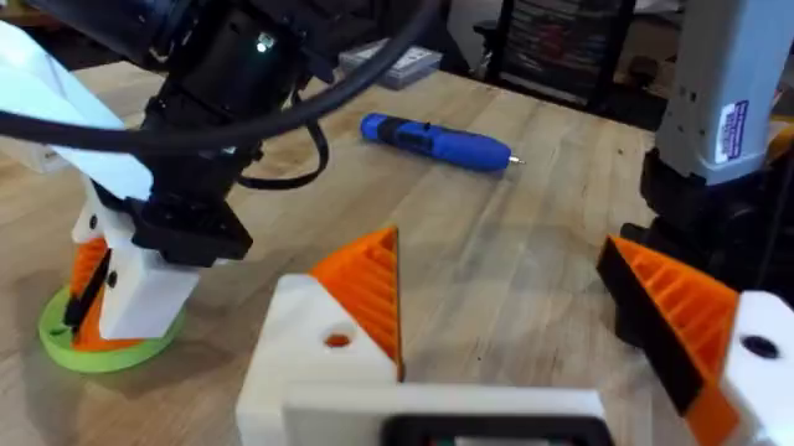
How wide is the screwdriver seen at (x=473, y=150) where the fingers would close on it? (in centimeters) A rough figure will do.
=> 4 centimeters
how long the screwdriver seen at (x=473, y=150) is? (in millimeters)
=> 233 millimeters
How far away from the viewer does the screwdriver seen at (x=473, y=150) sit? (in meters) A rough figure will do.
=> 0.59 meters
